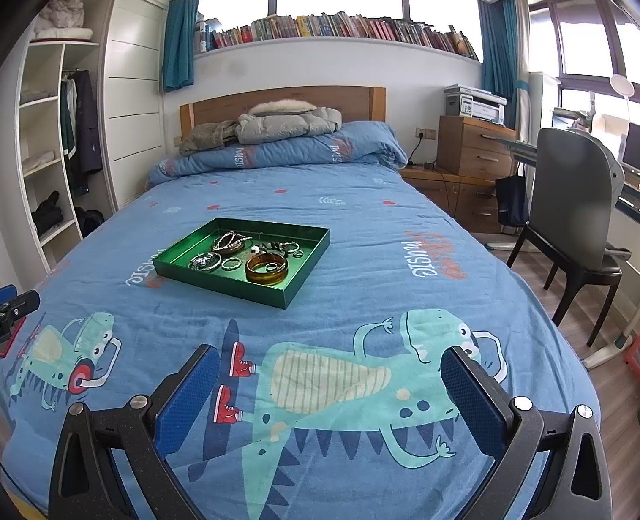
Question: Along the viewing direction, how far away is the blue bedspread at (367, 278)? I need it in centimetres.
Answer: Around 42.8 cm.

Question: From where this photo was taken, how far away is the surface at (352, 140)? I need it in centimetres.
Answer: Around 136.0 cm.

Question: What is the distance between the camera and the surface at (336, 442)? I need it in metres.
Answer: Around 0.205 m.

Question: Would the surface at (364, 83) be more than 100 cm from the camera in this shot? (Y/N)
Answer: Y.

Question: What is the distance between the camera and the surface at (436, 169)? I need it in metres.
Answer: Around 1.684 m.

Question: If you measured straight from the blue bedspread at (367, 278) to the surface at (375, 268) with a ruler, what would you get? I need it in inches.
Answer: Around 1.4 in.

